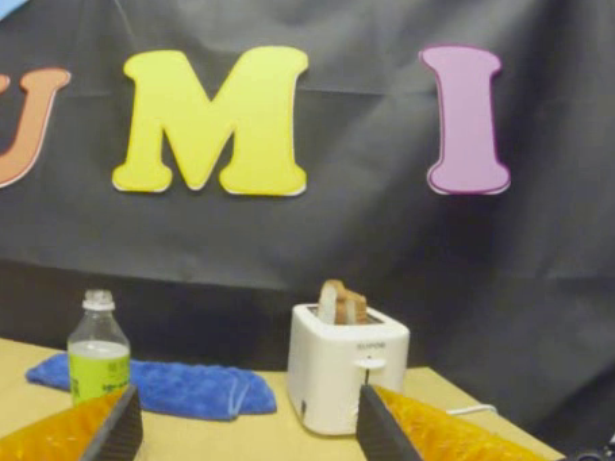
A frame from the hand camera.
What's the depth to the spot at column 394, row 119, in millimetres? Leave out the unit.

723

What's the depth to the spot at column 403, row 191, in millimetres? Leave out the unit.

710

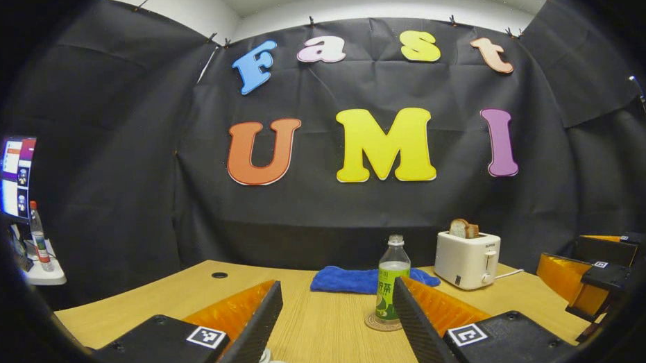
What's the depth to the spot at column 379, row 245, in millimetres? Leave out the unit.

689

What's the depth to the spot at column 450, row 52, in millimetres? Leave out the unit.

742

